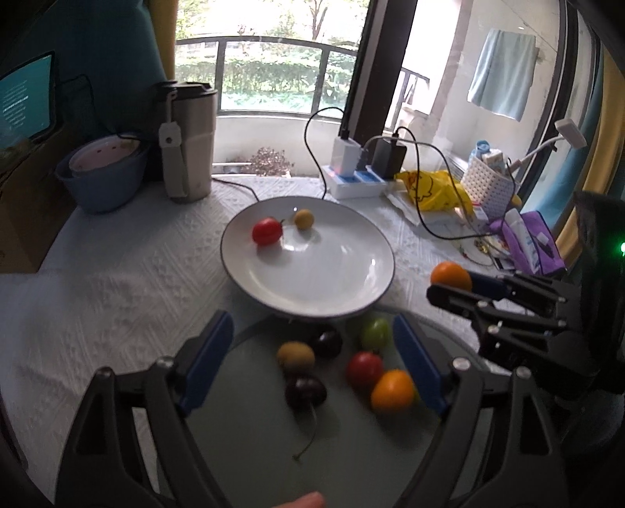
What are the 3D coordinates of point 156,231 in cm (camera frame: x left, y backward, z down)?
(19.1, -25.1, -2.5)

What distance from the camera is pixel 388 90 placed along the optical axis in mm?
364

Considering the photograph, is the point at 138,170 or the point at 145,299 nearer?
the point at 145,299

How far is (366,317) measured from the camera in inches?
8.61

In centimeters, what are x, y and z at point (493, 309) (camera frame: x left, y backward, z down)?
(-11.3, -11.3, 3.5)

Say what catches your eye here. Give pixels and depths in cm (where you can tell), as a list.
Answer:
- small orange fruit [391, 390]: 14.0 cm
- red tomato [266, 231]: 24.4 cm
- plate [351, 250]: 27.7 cm
- kiwi [295, 356]: 15.8 cm
- grey glass tray [250, 421]
- small yellow fruit [304, 218]: 28.0 cm

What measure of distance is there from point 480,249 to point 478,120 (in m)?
2.150

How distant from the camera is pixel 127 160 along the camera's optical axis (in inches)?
8.66

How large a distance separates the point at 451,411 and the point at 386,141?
1.300ft

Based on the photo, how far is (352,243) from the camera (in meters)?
0.282

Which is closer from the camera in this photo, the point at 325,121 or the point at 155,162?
the point at 155,162

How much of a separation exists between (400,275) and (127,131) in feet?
1.490

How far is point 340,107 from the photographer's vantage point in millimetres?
1707

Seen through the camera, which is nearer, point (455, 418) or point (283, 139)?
point (455, 418)

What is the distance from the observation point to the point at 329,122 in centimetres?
164.4

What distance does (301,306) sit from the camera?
20.9cm

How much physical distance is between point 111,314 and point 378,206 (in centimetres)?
39.1

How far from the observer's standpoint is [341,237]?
11.39 inches
